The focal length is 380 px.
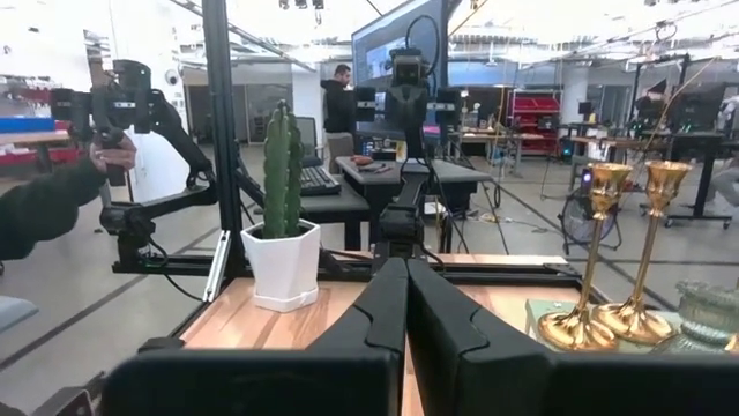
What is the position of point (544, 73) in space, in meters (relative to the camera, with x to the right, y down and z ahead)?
(2.339, -1.846, 5.054)

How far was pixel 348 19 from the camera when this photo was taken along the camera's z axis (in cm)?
468.9

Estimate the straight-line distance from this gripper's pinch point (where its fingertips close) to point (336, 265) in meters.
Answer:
0.726

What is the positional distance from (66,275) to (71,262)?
262mm

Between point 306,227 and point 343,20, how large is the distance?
4640 mm

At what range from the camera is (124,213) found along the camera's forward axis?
80.4 cm

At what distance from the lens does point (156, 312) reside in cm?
227.1

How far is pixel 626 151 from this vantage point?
4630 mm

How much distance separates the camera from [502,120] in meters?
5.198

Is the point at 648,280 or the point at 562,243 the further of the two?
the point at 562,243

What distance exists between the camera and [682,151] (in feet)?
13.372

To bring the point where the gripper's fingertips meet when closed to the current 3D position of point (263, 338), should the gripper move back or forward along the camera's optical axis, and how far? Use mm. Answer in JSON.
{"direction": "forward", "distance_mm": 498}

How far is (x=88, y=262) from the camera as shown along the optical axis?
2.965 meters

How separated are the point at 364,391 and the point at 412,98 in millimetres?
643

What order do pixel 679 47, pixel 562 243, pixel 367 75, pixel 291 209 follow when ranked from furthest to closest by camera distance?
pixel 679 47 > pixel 562 243 > pixel 367 75 > pixel 291 209

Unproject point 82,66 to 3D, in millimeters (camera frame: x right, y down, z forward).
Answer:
(-3171, -1584, 4114)

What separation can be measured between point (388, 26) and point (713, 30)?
211.17 inches

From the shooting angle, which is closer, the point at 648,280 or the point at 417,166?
the point at 417,166

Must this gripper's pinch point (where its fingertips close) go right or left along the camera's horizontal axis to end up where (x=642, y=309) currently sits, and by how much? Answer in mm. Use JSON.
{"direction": "right", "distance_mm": 249}

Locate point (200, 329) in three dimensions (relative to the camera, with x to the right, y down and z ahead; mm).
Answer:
(-285, 200, 628)

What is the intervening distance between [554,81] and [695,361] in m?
5.883

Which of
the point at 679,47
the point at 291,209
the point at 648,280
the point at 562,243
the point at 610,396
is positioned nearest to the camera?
the point at 610,396

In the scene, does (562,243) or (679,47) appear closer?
(562,243)

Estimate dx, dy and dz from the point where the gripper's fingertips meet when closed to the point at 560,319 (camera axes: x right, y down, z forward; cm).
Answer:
(17.4, 8.7, 25.6)

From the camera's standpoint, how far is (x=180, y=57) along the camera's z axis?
419.2 cm

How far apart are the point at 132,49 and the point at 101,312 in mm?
2728

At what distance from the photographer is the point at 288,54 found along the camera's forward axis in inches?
188.07
